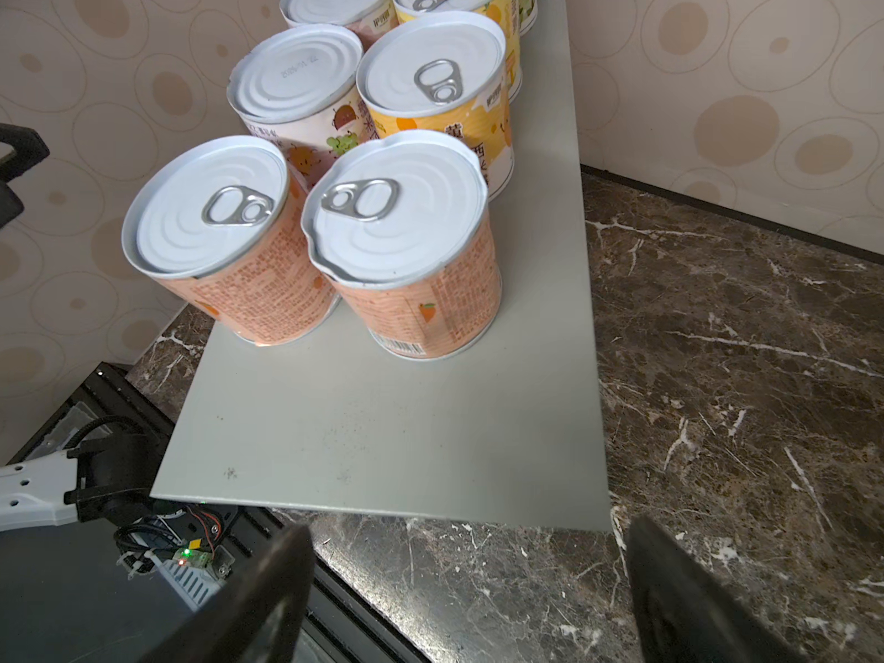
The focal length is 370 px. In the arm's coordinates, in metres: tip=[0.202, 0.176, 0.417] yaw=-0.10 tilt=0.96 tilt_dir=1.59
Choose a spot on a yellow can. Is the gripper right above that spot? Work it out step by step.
Yellow can: pixel (430, 81)
Where the gripper would land: (520, 537)
Error right in the picture ≈ -0.015 m
Error up in the picture ≈ 0.182 m
Picture right, in the arm's axes = (cos(yaw), sin(yaw)) = (cos(-0.10), sin(-0.10)) = (0.995, -0.100)
Picture up, in the arm's axes = (-sin(yaw), cos(yaw)) = (0.100, 0.995)
Move = error right × picture right + error up × picture up = -0.015 × (0.995, -0.100) + 0.182 × (0.100, 0.995) = (0.003, 0.183) m
New position = tip + move = (0.202, 0.176) + (0.003, 0.183) = (0.205, 0.359) m
Length of the move = √(0.003² + 0.183²) = 0.183 m
Lined up (within 0.02 m)? 0.183 ≥ 0.02, so no
